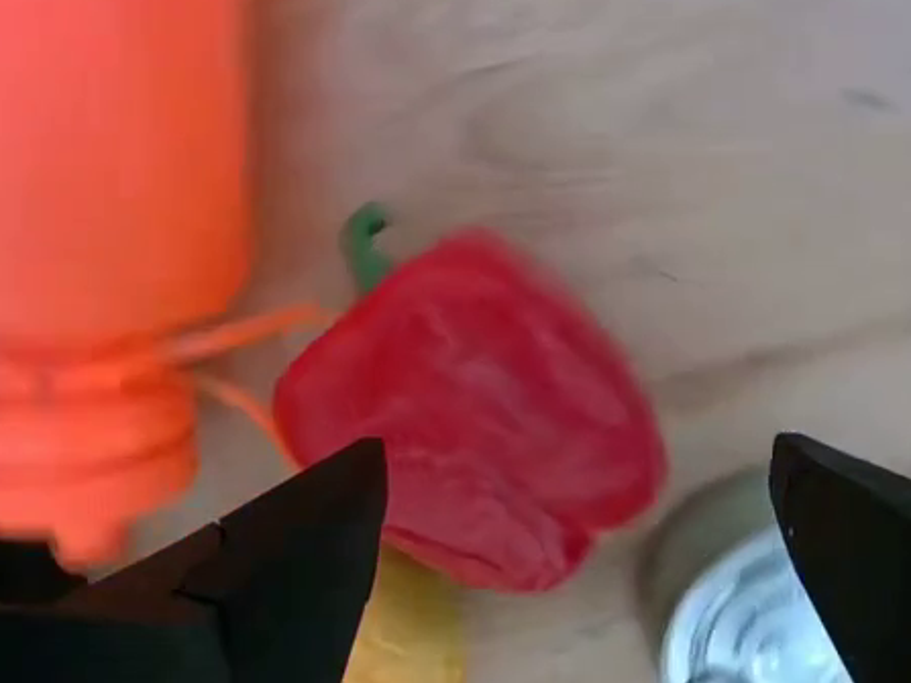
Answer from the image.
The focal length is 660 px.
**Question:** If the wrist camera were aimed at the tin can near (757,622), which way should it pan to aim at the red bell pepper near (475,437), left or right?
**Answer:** left

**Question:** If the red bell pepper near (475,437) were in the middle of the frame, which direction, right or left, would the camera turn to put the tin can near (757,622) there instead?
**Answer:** right

